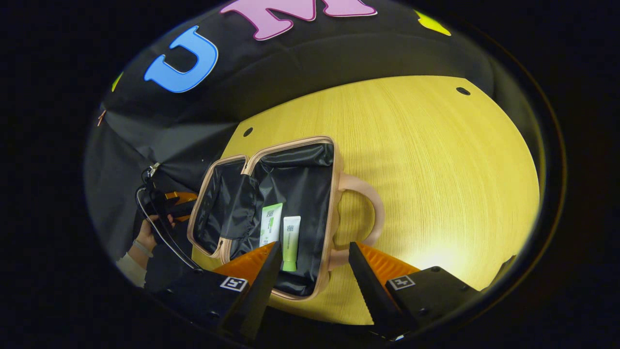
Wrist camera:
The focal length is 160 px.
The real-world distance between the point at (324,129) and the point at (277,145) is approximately 136 mm.
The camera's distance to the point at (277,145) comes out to 361 mm.
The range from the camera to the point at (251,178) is 361 mm.
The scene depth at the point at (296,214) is 297 mm.
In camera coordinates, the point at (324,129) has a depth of 392 mm.
